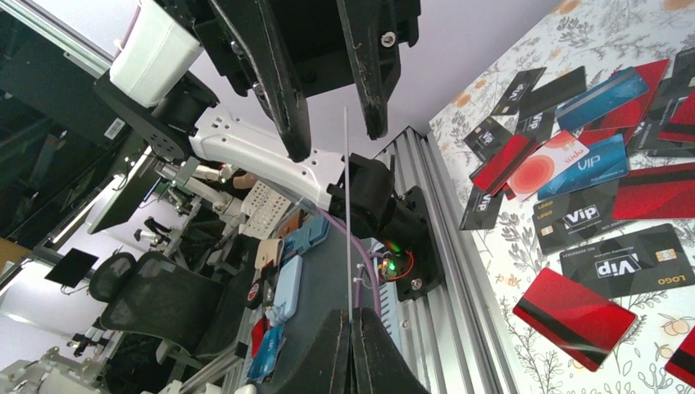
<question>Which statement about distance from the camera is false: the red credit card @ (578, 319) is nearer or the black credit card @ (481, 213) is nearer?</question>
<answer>The black credit card is nearer</answer>
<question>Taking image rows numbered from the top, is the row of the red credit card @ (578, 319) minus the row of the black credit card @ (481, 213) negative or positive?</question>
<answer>Positive</answer>
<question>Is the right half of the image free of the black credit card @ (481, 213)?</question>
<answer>No</answer>
